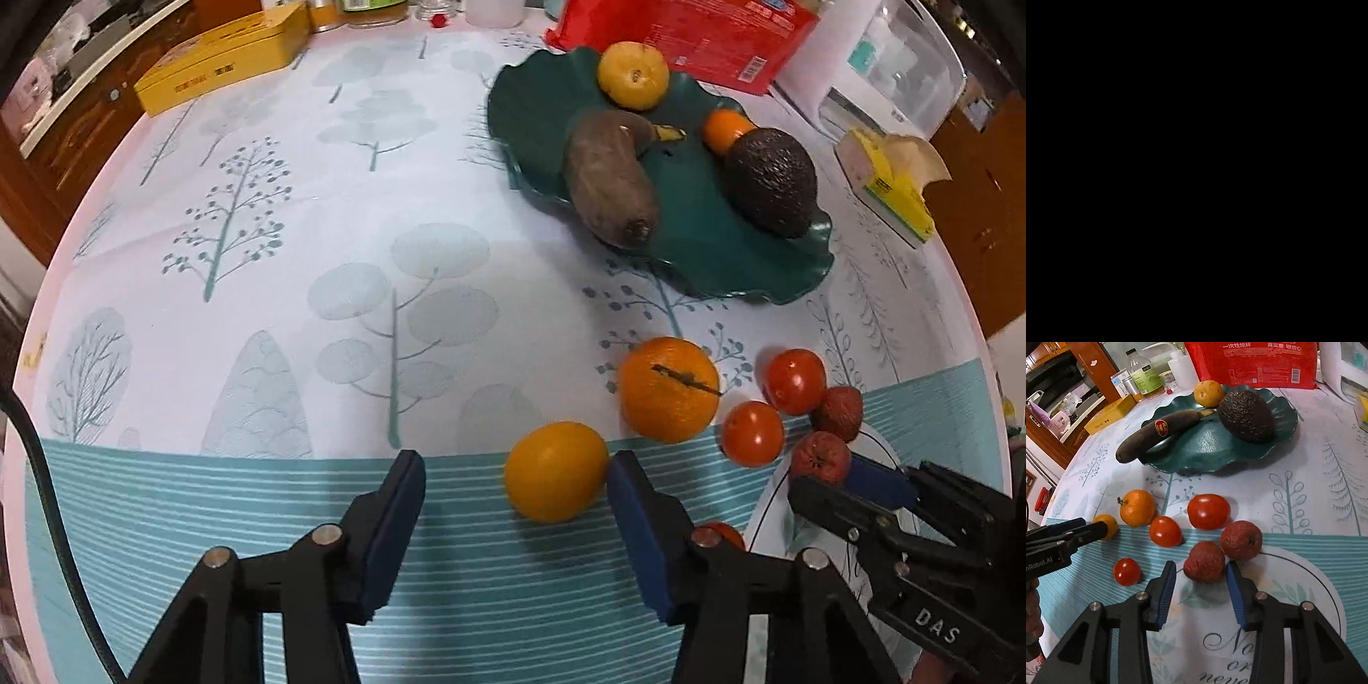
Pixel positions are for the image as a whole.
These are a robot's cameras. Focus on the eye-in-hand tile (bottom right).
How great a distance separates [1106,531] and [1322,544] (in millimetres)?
212

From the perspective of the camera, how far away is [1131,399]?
39.5 centimetres

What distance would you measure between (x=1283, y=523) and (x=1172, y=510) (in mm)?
109

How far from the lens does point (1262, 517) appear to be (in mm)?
134

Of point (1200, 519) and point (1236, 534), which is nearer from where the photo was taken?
point (1236, 534)

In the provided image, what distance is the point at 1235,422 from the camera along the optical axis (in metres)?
0.15

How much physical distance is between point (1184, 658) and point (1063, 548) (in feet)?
0.44

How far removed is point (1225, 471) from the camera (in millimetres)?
169

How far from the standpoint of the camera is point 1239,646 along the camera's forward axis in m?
0.09

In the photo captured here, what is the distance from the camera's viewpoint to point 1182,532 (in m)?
0.15

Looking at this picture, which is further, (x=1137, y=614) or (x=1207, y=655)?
(x=1207, y=655)

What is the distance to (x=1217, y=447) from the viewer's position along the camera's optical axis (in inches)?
7.26

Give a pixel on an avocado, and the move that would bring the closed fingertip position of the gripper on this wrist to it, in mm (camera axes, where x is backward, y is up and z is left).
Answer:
(1246, 416), offset (-13, 146, -46)

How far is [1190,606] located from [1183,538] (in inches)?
2.45

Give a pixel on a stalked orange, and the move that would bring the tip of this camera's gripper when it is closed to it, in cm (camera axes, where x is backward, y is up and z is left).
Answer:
(1137, 508), offset (-2.0, 5.0, 6.2)

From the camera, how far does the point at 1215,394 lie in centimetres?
21.0

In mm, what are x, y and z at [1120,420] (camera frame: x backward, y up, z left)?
(-385, 280, 229)

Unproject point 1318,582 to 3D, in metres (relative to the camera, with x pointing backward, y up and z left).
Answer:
(-0.094, -0.054, -0.098)

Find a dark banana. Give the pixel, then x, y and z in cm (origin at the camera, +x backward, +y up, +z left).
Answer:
[1152,434], at (-17.2, 9.5, 5.3)

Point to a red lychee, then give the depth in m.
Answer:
(1204,562), 0.107 m

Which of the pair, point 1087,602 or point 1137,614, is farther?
point 1087,602

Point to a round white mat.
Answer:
[1318, 605]

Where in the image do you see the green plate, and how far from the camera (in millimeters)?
[1207, 447], 189 millimeters
